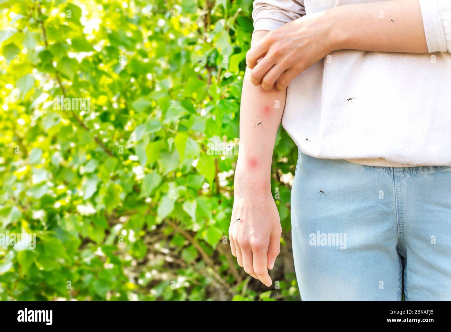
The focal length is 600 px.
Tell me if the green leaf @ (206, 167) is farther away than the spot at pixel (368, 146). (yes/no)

yes

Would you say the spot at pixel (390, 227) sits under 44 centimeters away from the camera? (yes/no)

no

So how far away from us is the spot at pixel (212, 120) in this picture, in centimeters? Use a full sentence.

The z-distance from the camera to the spot at pixel (212, 120) is 113.0 centimeters.

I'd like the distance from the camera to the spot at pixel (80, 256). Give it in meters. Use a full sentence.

The distance between the lens and the spot at pixel (80, 256) is 1.578 meters.

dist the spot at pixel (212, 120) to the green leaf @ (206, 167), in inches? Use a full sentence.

The green leaf @ (206, 167) lies at a distance from the spot at pixel (212, 120) of about 3.6 inches.

